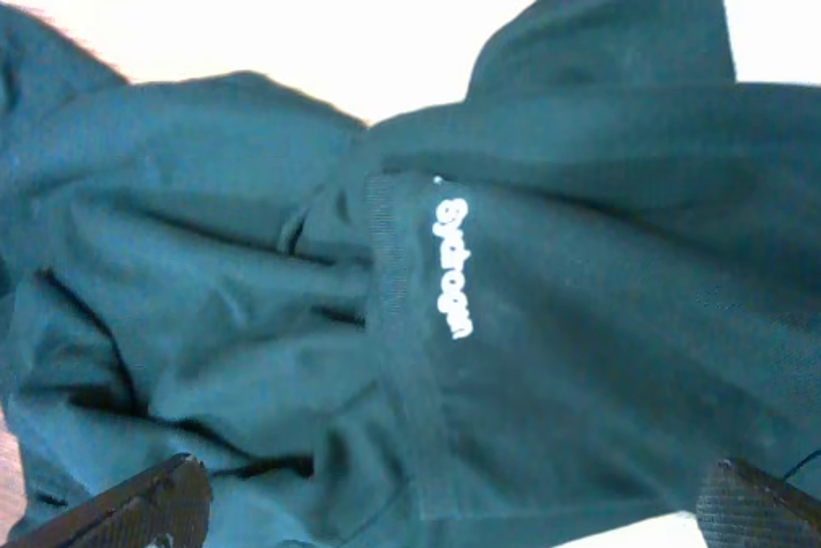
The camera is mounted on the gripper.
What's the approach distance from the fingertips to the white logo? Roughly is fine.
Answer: Around 0.10m forward.
